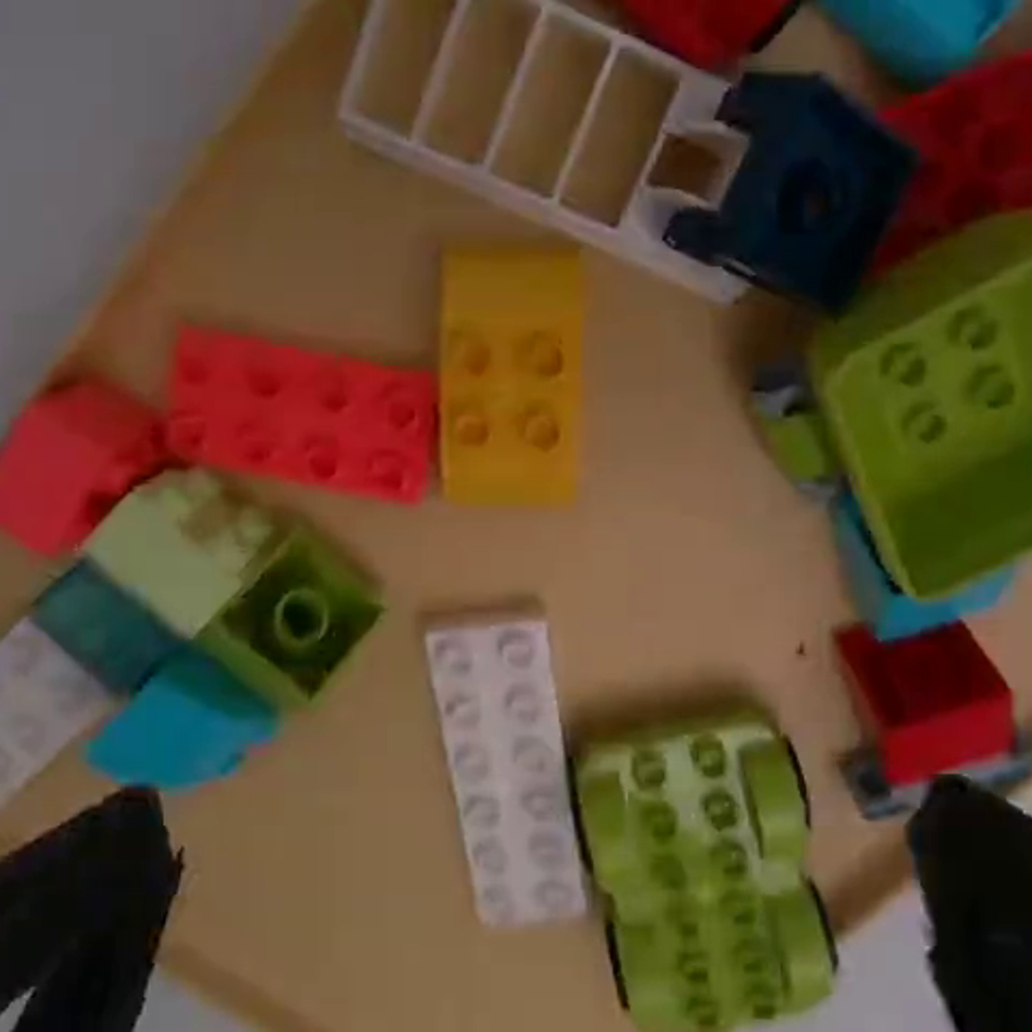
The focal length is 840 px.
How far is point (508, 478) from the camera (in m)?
0.20
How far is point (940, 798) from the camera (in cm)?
9.0
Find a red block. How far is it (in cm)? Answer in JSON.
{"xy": [304, 411], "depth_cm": 20.0}
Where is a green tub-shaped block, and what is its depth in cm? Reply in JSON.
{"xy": [998, 398], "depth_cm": 17.6}
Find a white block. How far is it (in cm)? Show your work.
Location: (506, 772)
Opposite edges: (452, 780), (565, 762)
Span in the image = sqrt((565 - 452)^2 + (780 - 762)^2) = 114 px
Real span: about 3.2 cm
Distance = focal length * real span / span in the image = 840 * 3.2 / 114 = 23.6 cm
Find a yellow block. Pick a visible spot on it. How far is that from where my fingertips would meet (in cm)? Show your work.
Where the fingertips would meet: pixel (547, 828), depth: about 9.5 cm
Yellow block: pixel (510, 377), depth: about 19.0 cm
Forward = object depth - fingertip depth = 19.0 - 9.5 = 9.5 cm
Right of the fingertips: about -0.8 cm
Down from the fingertips: about -6.8 cm
Straight-line distance = sqrt(forward^2 + right^2 + down^2) = sqrt(9.5^2 + (-0.8)^2 + (-6.8)^2) = 11.7 cm
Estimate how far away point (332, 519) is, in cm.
22.0
